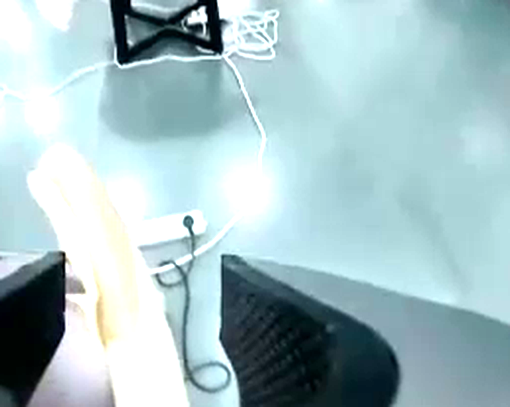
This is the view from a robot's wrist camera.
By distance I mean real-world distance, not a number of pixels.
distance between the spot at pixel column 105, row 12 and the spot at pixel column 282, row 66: 1.044 m
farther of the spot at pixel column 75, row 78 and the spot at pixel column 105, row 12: the spot at pixel column 105, row 12
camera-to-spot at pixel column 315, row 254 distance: 0.887 m
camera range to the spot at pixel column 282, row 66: 1.211 m
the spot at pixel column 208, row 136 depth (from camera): 0.997 m
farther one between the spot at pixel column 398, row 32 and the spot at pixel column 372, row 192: the spot at pixel column 398, row 32
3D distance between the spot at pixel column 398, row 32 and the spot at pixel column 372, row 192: 1.035 m
